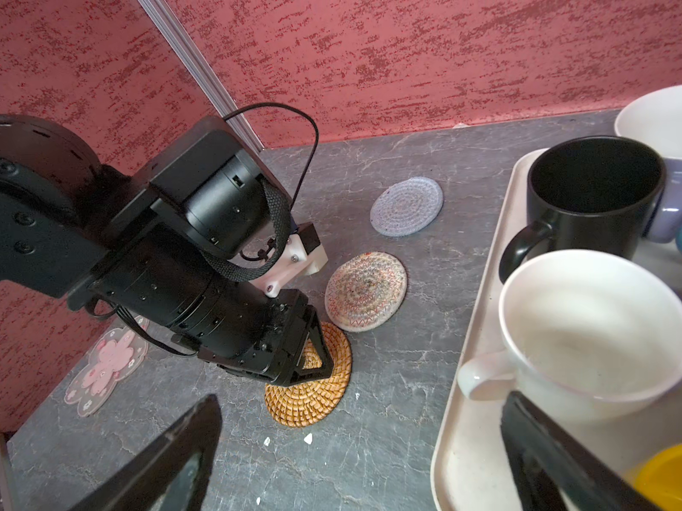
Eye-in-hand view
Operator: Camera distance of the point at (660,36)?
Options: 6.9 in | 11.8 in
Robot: 11.8 in
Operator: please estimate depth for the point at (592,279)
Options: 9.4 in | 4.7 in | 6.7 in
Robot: 6.7 in
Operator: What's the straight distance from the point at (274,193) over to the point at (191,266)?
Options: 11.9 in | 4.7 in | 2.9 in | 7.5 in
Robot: 2.9 in
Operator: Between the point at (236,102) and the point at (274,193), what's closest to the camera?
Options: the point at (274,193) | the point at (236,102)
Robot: the point at (274,193)
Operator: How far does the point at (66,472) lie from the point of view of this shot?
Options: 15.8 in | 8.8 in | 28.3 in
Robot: 15.8 in
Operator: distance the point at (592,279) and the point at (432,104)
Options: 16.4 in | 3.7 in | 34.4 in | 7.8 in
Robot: 16.4 in
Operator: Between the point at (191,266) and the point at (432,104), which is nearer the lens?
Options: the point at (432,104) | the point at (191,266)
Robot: the point at (191,266)
